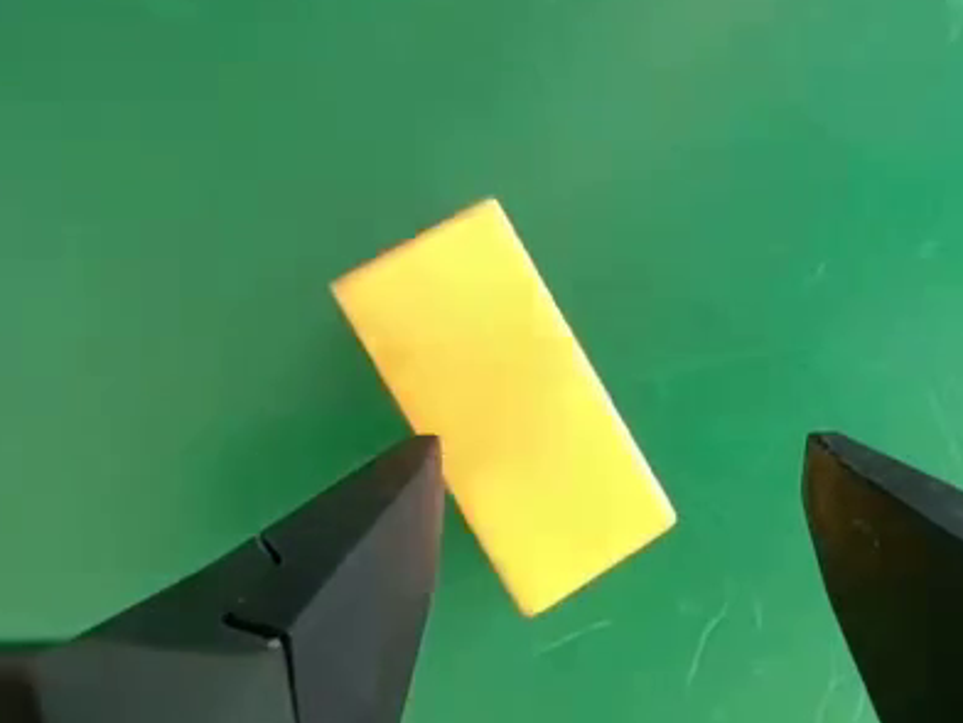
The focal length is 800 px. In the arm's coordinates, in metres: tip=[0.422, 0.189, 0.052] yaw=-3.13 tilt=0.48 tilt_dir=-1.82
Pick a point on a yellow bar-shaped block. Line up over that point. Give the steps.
Yellow bar-shaped block: at (502, 404)
Where the gripper would land: (628, 470)
Error right in the image ≈ -0.019 m
Error up in the image ≈ 0.010 m
Image right, in the arm's axes = (cos(yaw), sin(yaw)) = (cos(-3.13), sin(-3.13)) = (-1.000, -0.012)
Image up, in the arm's axes = (-sin(yaw), cos(yaw)) = (0.012, -1.000)
Move = error right · image right + error up · image up = -0.019 · (-1.000, -0.012) + 0.010 · (0.012, -1.000) = (0.019, -0.010) m
Goal = tip + move = (0.422, 0.189) + (0.019, -0.010) = (0.441, 0.179) m
Distance to move = √(0.019² + (-0.010)²) = 0.021 m
Lined up already (within 0.02 m)? 0.021 ≥ 0.02, so no
